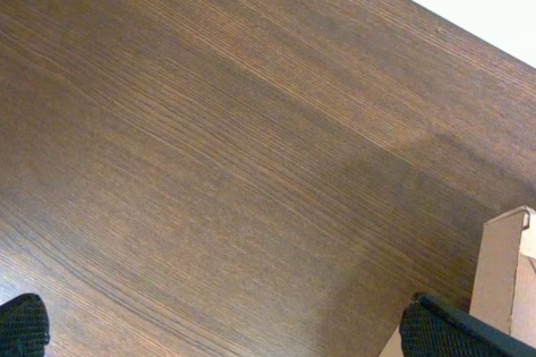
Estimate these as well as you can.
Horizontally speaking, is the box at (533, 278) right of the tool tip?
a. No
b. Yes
b
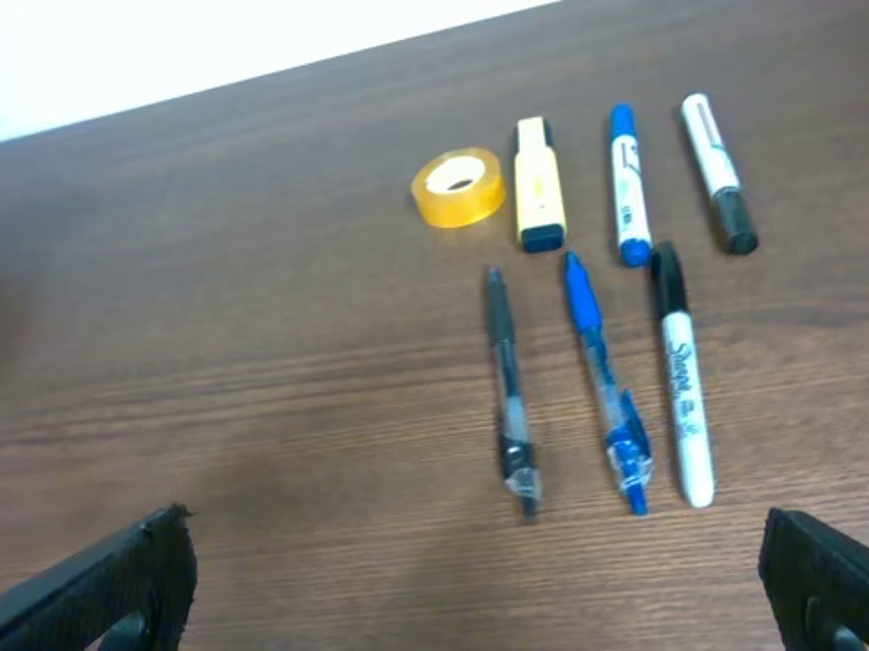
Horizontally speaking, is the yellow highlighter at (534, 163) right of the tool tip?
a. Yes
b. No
a
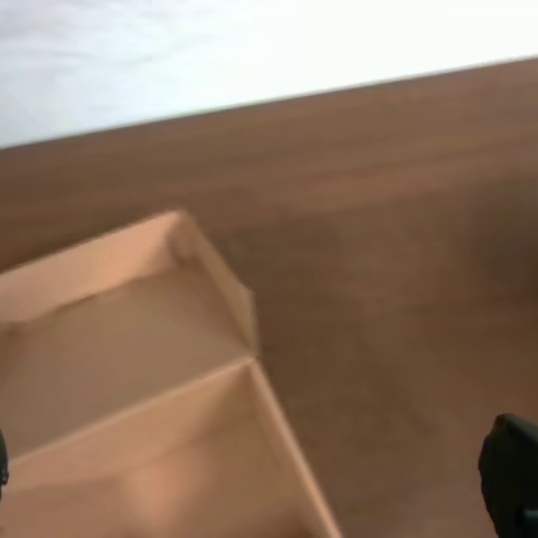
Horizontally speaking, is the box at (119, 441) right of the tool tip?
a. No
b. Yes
a
